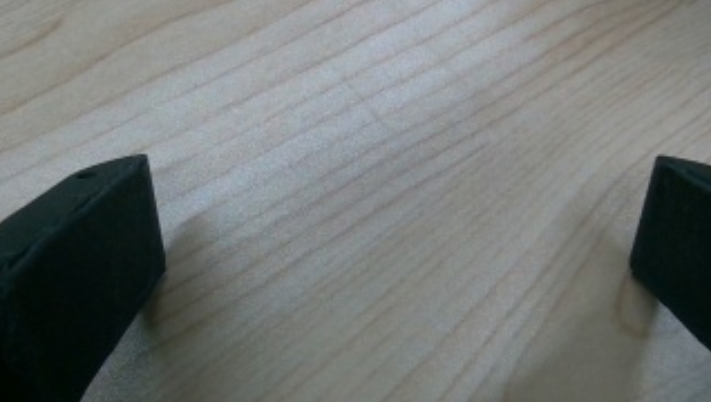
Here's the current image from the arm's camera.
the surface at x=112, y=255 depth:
72 mm
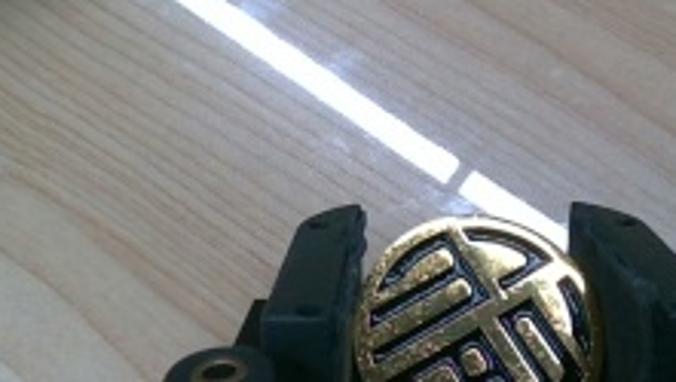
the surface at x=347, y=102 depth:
137 mm
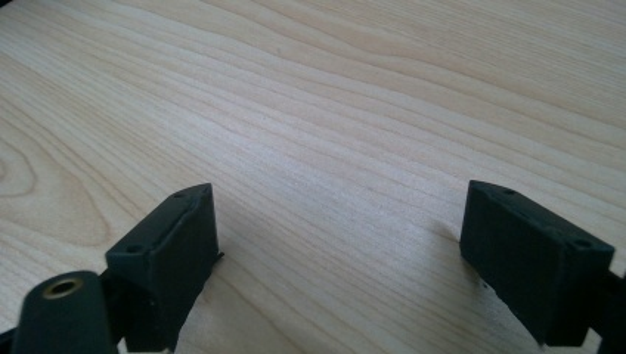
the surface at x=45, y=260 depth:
102 mm
